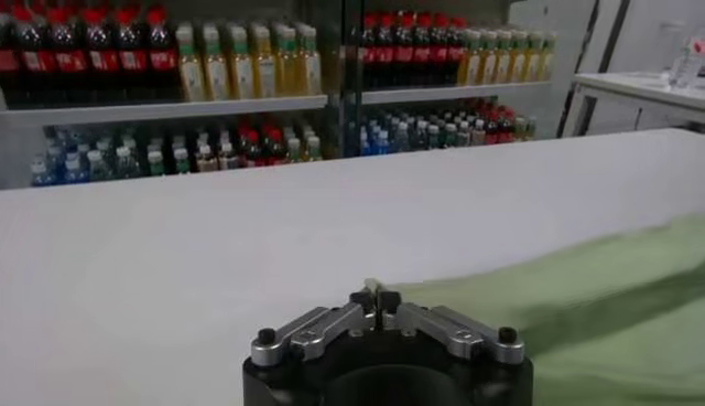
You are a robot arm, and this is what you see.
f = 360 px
Prompt: For this image, is the camera closer to the green cloth @ (595,287) or not, when compared with the surface at (538,131)? True or false?
Response: true

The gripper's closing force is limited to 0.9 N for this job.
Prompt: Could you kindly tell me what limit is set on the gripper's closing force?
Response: 0.9 N

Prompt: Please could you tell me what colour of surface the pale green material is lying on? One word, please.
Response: White

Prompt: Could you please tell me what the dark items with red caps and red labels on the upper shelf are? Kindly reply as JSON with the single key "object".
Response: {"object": "bottles"}

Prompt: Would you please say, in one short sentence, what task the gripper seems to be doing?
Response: The gripper seems to be handling a piece of fabric on a white surface.

